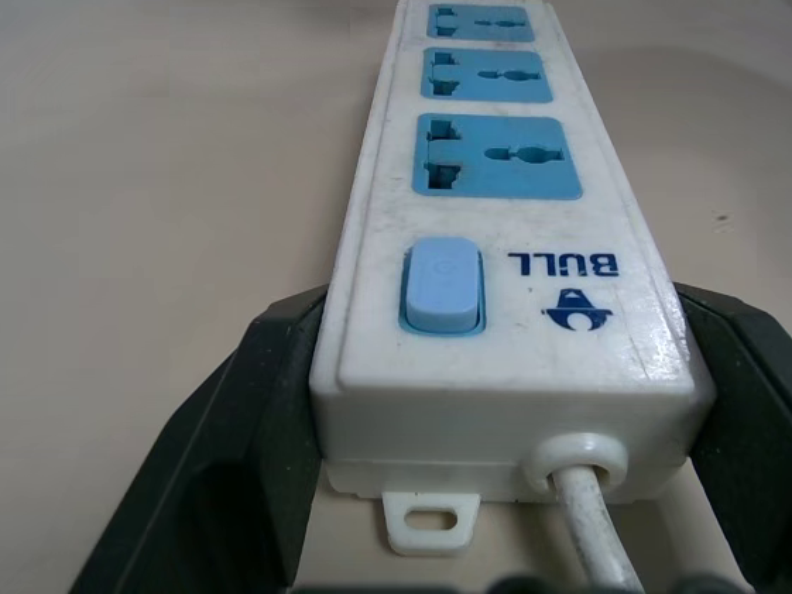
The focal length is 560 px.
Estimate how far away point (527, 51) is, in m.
0.167
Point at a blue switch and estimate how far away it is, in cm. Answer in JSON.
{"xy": [444, 284], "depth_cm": 8.3}
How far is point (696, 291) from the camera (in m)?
0.091
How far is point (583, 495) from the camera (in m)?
0.078
